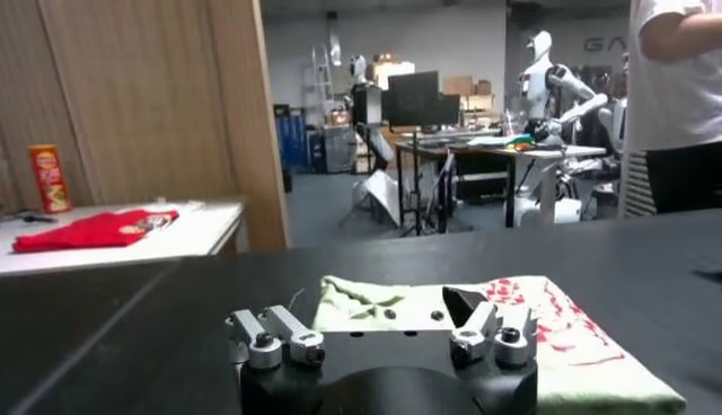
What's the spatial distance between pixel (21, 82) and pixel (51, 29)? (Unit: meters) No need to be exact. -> Approx. 0.2 metres.
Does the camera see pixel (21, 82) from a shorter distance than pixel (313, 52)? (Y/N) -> Y.
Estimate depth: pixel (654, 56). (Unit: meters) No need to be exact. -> Approx. 0.9 metres.
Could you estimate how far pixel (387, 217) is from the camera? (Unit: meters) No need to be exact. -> Approx. 3.6 metres.
